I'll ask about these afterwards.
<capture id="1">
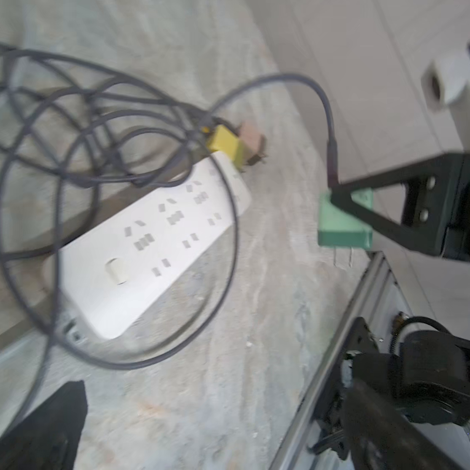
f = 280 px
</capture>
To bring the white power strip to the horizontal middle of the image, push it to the right.
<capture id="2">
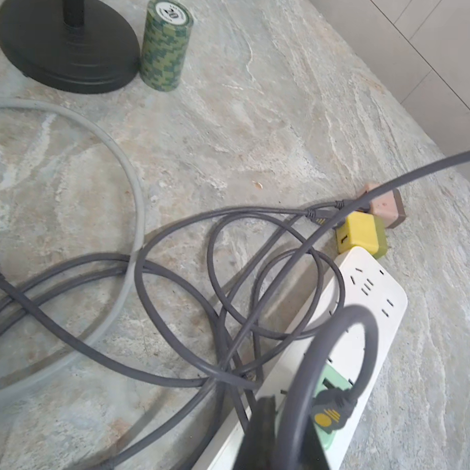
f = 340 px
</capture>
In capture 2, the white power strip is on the right.
